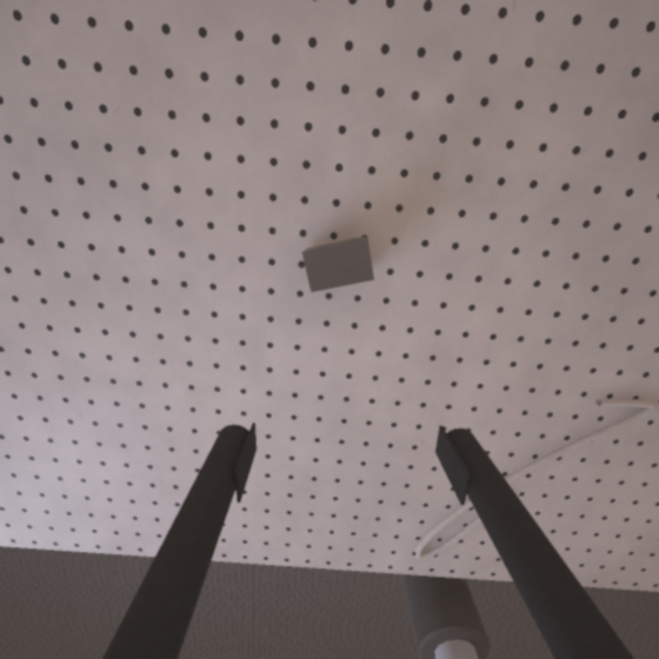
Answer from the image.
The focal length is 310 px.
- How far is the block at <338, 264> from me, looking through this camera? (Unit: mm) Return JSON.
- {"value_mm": 209}
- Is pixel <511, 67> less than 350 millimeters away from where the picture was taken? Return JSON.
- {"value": true}
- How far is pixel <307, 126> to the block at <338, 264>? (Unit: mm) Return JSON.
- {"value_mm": 105}
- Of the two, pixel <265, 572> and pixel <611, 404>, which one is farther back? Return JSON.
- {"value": "pixel <265, 572>"}
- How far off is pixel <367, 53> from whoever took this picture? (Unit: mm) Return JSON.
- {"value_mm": 207}
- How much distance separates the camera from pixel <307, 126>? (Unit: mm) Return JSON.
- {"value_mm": 221}
